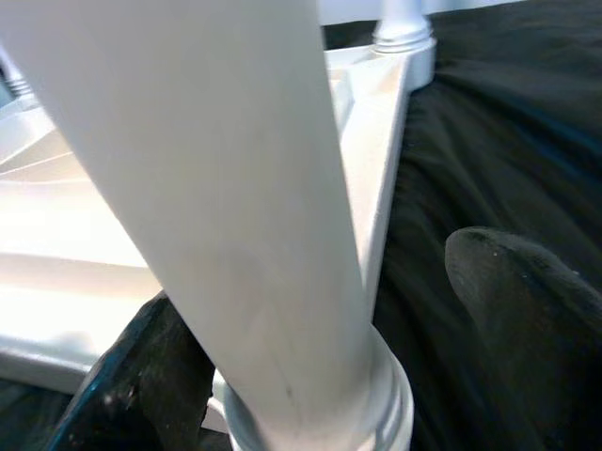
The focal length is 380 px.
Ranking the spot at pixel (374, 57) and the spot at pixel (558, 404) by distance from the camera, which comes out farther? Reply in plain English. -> I think the spot at pixel (374, 57).
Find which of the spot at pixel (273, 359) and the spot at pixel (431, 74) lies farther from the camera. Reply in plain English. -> The farther one is the spot at pixel (431, 74).
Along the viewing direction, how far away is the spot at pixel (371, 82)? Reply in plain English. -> Approximately 362 millimetres.
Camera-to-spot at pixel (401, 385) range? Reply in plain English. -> The spot at pixel (401, 385) sits about 84 millimetres away.
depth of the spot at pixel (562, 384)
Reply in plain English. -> Depth: 62 millimetres.
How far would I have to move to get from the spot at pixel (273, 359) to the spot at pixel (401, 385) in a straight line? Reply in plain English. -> Approximately 37 millimetres.
